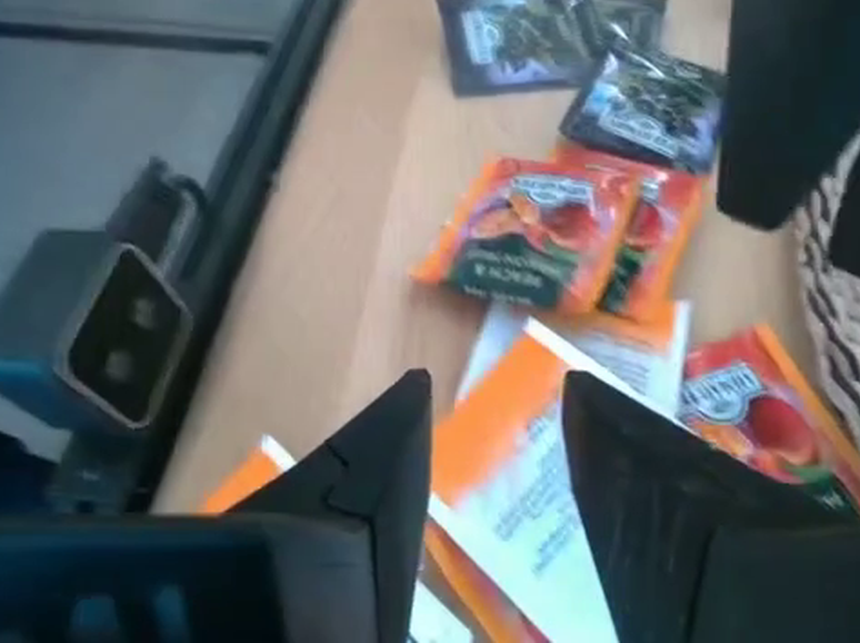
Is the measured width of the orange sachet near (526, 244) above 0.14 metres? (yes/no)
No
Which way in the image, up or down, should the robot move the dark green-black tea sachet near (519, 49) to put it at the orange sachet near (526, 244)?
Down
